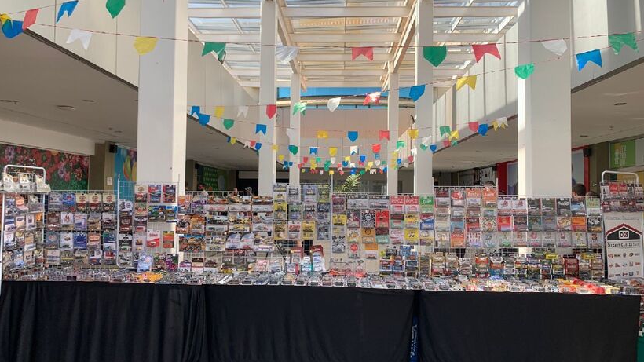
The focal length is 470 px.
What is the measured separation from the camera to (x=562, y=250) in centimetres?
433

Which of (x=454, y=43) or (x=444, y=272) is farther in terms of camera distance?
(x=454, y=43)

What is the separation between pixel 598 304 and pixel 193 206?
3.33m

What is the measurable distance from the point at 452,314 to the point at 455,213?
0.94m

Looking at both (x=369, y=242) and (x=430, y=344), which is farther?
(x=369, y=242)

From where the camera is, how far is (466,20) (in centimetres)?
1275

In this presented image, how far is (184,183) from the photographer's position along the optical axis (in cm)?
491

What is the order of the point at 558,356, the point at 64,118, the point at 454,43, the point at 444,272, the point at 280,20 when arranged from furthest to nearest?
1. the point at 454,43
2. the point at 280,20
3. the point at 64,118
4. the point at 444,272
5. the point at 558,356

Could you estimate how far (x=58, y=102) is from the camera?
778 centimetres

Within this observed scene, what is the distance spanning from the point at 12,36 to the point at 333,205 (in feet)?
9.50

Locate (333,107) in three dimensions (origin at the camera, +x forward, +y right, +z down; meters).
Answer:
(6.56, 0.16, -1.03)

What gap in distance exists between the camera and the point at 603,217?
4049mm

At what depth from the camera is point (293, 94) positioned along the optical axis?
15.3m

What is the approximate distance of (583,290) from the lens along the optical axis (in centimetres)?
351

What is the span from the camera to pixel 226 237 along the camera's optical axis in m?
4.18

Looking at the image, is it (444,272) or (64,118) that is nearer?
(444,272)

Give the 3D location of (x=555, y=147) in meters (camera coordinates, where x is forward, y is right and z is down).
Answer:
(4.77, 2.37, -0.34)

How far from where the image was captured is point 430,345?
11.4 ft

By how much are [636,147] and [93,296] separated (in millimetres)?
11814

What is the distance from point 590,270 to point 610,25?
118 inches

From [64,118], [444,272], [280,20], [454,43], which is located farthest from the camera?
[454,43]

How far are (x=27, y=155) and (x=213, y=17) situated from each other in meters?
5.33

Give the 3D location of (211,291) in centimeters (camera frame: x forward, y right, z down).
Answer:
(362, -85, 85)
